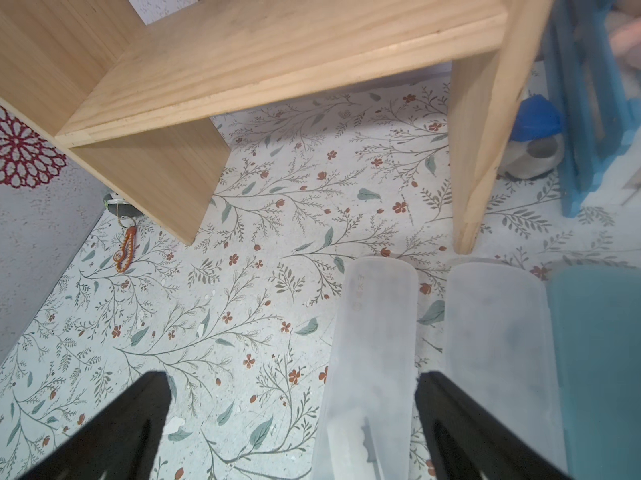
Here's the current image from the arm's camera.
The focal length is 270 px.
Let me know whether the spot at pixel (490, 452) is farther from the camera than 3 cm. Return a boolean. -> true
